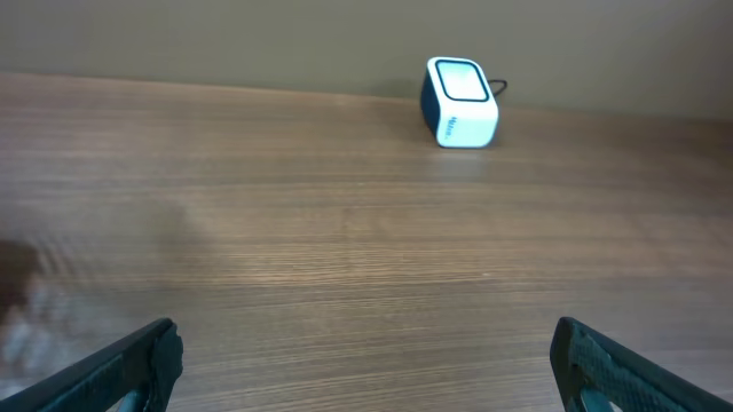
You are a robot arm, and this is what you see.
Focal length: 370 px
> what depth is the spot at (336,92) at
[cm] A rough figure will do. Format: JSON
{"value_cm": 64}
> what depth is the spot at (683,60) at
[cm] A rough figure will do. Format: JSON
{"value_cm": 69}
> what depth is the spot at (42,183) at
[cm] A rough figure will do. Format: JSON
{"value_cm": 37}
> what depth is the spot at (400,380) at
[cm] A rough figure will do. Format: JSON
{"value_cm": 28}
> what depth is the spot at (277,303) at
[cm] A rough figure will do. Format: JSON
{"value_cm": 31}
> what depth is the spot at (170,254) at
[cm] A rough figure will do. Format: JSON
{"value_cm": 33}
